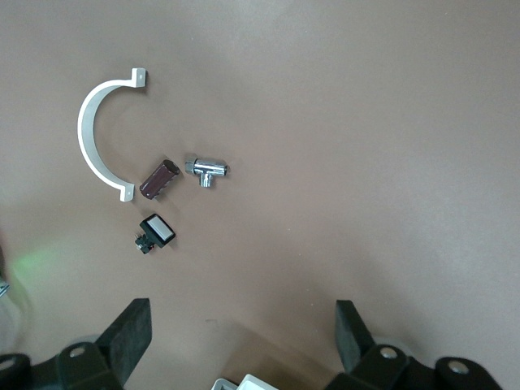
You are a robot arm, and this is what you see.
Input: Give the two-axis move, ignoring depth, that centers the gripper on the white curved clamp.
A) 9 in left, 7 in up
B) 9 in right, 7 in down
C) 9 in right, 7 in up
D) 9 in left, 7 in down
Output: A) 9 in left, 7 in up
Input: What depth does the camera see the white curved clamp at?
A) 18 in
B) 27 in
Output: A) 18 in
